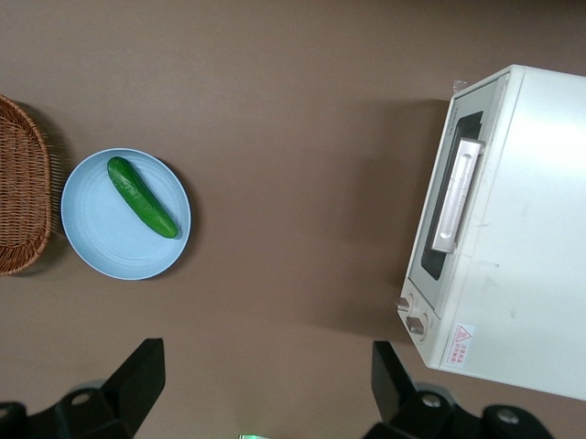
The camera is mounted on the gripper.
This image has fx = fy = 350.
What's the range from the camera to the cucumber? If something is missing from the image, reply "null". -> 0.573 meters.
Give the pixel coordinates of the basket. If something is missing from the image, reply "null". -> (20, 187)
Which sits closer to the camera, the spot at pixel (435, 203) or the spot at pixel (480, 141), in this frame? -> The spot at pixel (480, 141).
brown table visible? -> Yes.
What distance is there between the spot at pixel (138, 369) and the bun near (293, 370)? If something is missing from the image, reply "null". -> null
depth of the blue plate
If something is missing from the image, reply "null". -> 0.622 meters.
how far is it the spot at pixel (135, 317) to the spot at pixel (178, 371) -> 0.130 meters.
